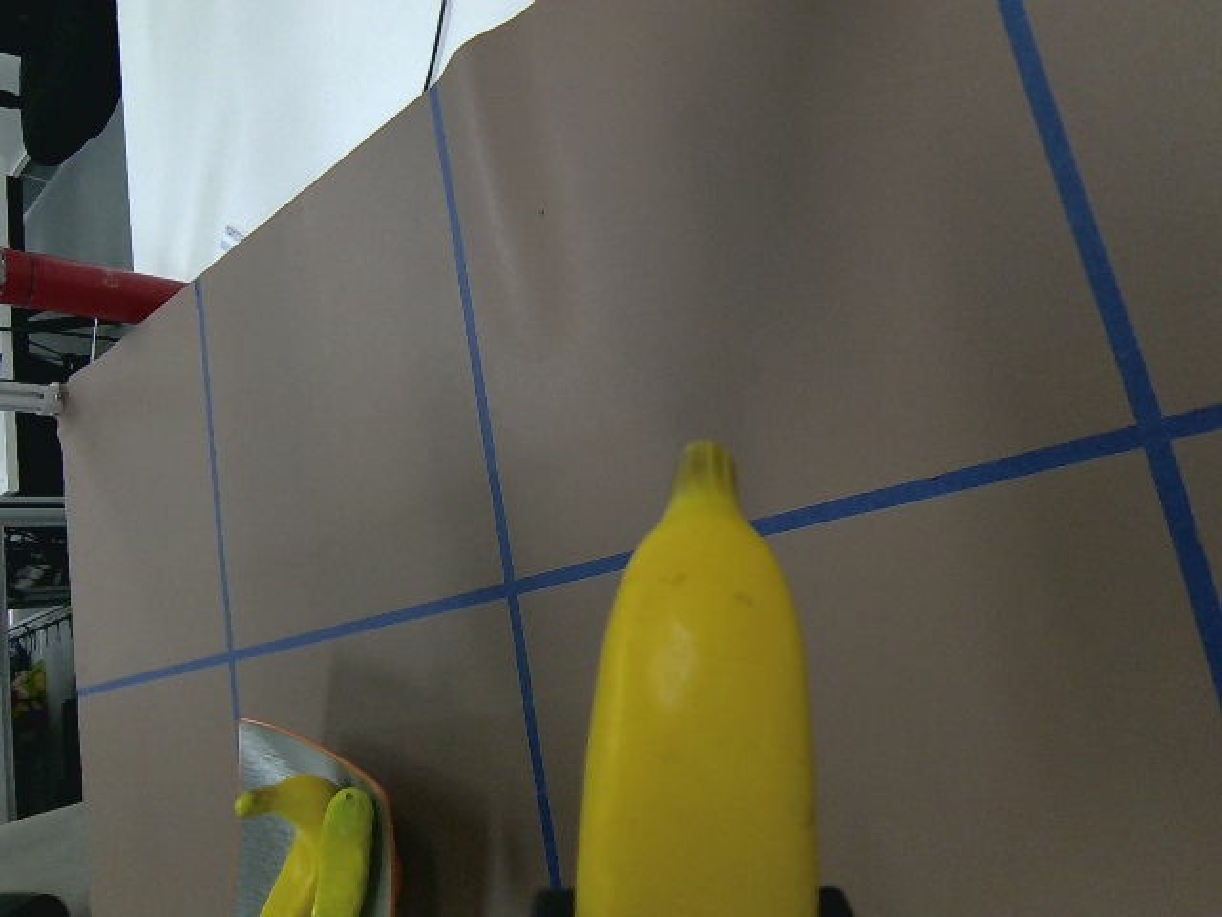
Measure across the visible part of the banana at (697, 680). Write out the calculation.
Actual size ≈ 3.3 cm
Endpoints: (598, 680), (806, 680)
Size in pixels = 806 − 598 = 208 px
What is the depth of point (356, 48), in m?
0.950
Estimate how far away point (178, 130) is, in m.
1.222
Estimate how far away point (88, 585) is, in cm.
109.9
